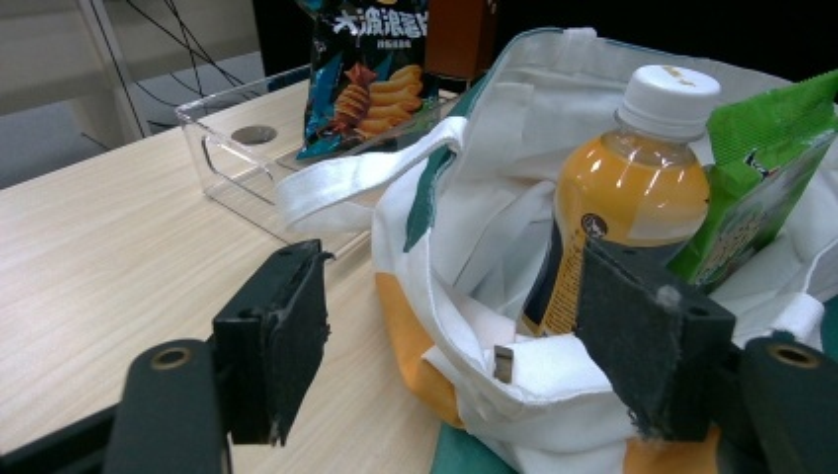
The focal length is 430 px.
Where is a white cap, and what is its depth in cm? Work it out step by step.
Pixel: (682, 93)
Opposite edges: (629, 85), (708, 116)
Apparent size = √((708 − 629)² + (116 − 85)²) = 85 px
Real size ≈ 2.9 cm
Distance from the camera = focal length × real size / apparent size = 430 × 2.9 / 85 = 14.7 cm
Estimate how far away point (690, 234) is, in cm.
16.9
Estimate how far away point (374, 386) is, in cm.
24.2
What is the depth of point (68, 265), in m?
0.302
